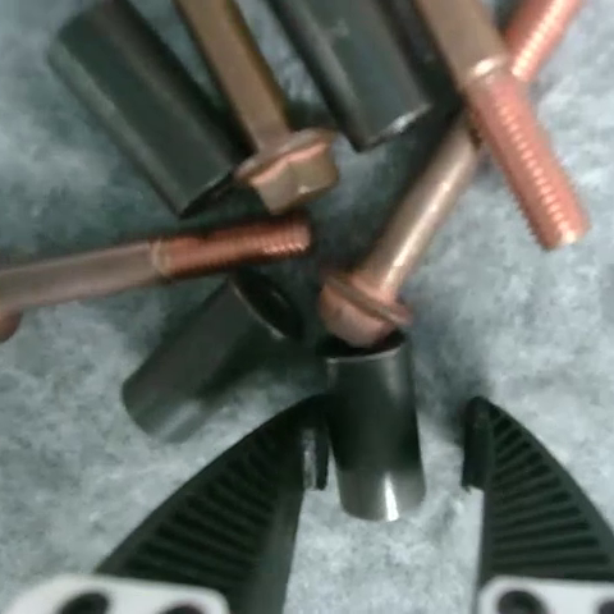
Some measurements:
object width the empty sleeve at pixel (x=372, y=436): 16 millimetres
Distance (the empty sleeve at pixel (x=372, y=436), the tilted sleeve at pixel (x=200, y=360)): 33 millimetres
